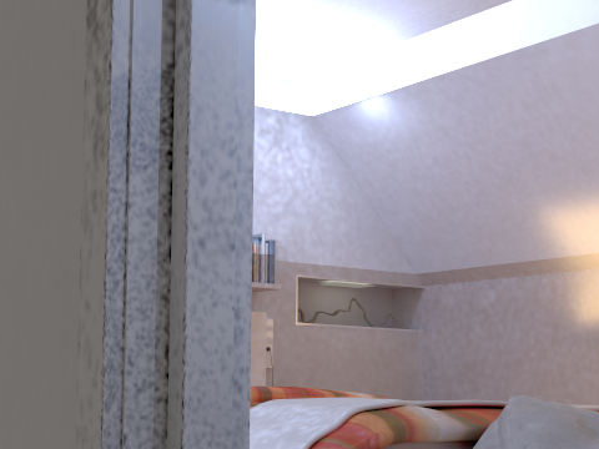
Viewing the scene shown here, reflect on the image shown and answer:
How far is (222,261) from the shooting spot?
1.33 metres

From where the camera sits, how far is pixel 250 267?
137cm

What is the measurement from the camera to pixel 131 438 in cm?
126

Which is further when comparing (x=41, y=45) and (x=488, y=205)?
(x=488, y=205)

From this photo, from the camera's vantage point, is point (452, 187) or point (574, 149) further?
point (452, 187)

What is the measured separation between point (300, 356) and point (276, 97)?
1533mm

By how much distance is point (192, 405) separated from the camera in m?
1.28

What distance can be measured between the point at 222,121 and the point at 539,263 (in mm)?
5295

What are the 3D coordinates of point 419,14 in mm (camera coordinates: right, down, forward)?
(573, -1012, 5579)

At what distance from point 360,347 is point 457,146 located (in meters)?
1.40

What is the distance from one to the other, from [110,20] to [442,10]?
438 cm

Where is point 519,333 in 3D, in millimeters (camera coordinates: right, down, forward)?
(1264, 637, 6552)

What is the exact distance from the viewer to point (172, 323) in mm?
1305

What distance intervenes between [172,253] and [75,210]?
474mm

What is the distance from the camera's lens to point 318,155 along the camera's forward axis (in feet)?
22.3

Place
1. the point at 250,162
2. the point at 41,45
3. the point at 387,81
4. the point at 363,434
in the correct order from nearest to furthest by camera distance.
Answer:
1. the point at 250,162
2. the point at 41,45
3. the point at 363,434
4. the point at 387,81

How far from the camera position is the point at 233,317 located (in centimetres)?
133

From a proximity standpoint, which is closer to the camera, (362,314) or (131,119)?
(131,119)

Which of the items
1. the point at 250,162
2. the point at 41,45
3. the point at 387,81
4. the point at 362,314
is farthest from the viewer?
the point at 362,314

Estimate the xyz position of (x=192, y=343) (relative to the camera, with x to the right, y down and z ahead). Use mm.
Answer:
(-125, 139, 1289)

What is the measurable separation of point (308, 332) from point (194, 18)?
5.34m

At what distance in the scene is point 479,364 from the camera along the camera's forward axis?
6765mm

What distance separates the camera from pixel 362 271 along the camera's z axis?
22.7 feet
